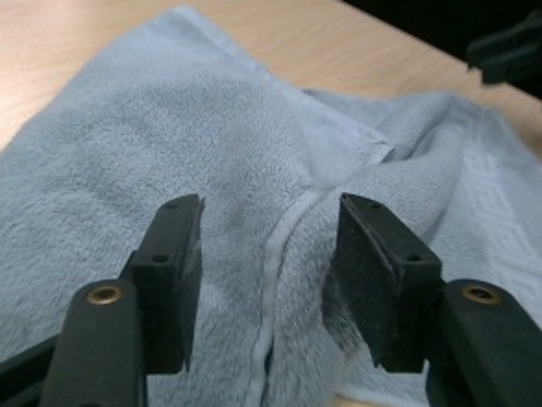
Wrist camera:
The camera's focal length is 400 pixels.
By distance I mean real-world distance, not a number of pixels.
Quick check: how far is pixel (x=189, y=234) from pixel (x=139, y=204)?
Answer: 0.109 meters
Please estimate how far pixel (x=492, y=50) lies from pixel (x=41, y=143).
Answer: 0.388 meters
Depth-wise, pixel (x=492, y=50) or pixel (x=189, y=234): which comes first?
Answer: pixel (x=189, y=234)
Figure out whether pixel (x=245, y=100) or pixel (x=41, y=143) is nearer the camera.
Answer: pixel (x=41, y=143)
I want to know how far pixel (x=287, y=182) is from pixel (x=49, y=211).
Answer: 0.105 meters
How far away does pixel (x=49, y=211) sit from the point where this was shot?
Answer: 0.163 meters
